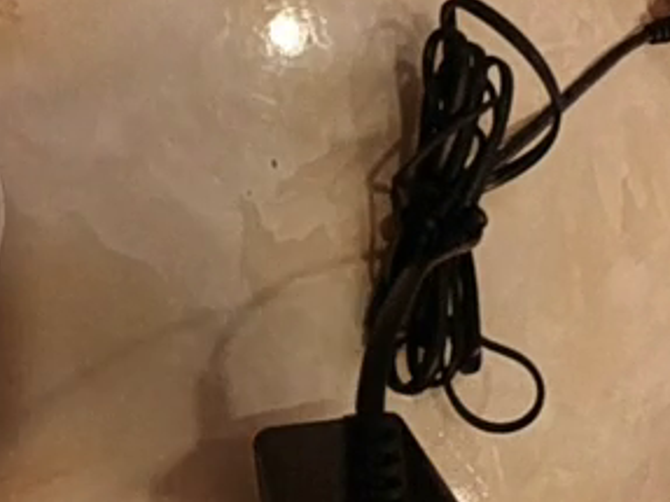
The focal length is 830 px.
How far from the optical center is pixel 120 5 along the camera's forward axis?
129 mm

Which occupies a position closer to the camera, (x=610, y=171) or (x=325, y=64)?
(x=325, y=64)

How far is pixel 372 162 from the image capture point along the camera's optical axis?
159 millimetres

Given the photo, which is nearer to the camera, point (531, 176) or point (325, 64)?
point (325, 64)

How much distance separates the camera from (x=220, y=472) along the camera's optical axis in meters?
0.141

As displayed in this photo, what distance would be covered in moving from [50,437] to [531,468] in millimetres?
113

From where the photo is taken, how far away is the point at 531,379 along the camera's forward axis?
7.33 inches

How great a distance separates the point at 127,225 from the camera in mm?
131

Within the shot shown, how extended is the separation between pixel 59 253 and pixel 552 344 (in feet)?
0.383

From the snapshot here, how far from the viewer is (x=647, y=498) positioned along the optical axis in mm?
216

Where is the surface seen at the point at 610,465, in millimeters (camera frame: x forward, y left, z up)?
(205, -72, -57)

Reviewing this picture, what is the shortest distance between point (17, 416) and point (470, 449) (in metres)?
0.097

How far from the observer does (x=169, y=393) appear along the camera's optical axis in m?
0.136

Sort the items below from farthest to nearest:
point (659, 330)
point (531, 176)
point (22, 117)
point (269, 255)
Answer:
1. point (659, 330)
2. point (531, 176)
3. point (269, 255)
4. point (22, 117)

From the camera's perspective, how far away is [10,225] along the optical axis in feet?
0.394

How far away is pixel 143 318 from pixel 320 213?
0.039 metres

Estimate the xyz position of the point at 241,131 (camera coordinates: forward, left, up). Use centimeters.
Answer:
(14.3, 1.6, 2.1)

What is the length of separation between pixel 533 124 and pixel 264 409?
0.290 feet

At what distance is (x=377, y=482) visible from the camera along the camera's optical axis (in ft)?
0.317

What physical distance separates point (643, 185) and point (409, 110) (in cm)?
8.3

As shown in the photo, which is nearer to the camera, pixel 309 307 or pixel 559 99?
pixel 309 307

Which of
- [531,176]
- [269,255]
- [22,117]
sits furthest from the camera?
[531,176]

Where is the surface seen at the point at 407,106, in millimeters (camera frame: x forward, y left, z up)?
(163, -14, 29)
